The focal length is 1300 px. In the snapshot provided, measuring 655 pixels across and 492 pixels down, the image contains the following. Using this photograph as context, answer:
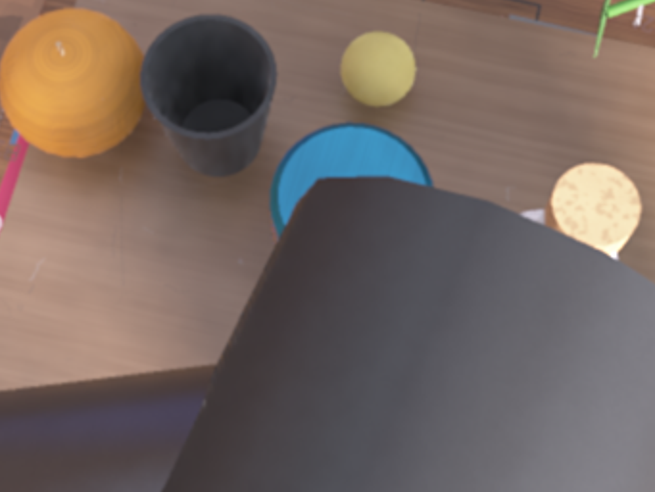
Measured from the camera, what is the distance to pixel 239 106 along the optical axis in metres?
0.702

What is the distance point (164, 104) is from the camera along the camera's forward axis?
2.164ft

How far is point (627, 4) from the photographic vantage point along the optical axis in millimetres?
473

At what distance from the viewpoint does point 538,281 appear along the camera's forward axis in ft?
0.716

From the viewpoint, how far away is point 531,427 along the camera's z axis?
21.1cm

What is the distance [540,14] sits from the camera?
0.728m

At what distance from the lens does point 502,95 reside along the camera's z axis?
0.710 metres

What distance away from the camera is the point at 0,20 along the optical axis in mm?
1697

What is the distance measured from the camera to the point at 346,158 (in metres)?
0.580
